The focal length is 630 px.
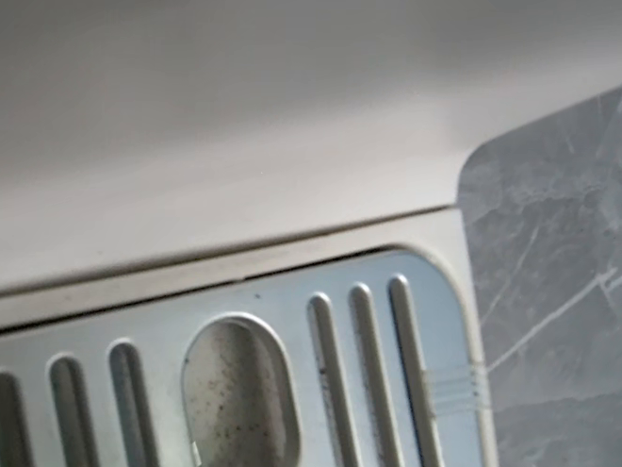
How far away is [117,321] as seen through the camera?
0.287ft

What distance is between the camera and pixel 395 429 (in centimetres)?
11.3

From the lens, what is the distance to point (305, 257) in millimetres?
110

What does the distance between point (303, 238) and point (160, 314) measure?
0.03 metres

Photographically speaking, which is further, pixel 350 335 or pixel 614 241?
pixel 614 241

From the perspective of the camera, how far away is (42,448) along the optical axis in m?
0.08

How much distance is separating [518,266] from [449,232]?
6.3 centimetres

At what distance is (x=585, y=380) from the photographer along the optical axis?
197 mm

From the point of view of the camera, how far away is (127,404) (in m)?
0.09

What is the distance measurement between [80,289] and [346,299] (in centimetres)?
4.7

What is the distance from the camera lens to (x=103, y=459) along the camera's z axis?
82mm

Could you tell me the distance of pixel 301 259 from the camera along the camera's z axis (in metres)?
0.11

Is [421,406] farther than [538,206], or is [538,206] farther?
[538,206]

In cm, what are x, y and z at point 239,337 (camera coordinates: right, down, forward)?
(-1.2, 1.6, 10.3)

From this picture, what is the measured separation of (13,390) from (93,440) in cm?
1.3

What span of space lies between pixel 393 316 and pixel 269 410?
2.9 cm

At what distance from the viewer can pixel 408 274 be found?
0.12 meters

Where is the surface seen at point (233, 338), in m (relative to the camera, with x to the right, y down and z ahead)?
(-0.013, 0.016, 0.103)

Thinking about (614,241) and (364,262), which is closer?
(364,262)

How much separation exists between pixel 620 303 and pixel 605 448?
4.0 centimetres

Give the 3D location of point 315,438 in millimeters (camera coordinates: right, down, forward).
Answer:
(0, 31, 105)
